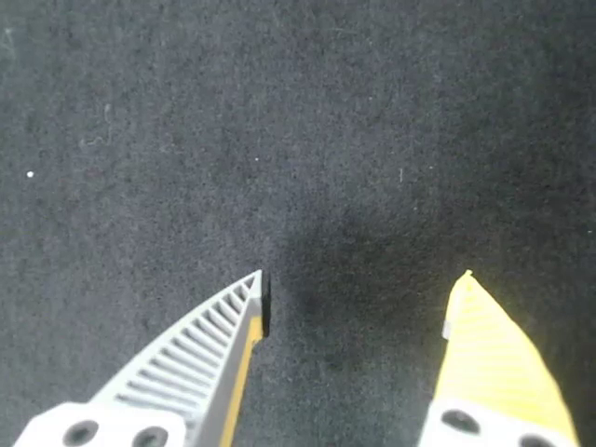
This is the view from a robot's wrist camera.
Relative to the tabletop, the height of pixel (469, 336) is 4.3 centimetres.
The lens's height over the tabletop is 13.6 centimetres.
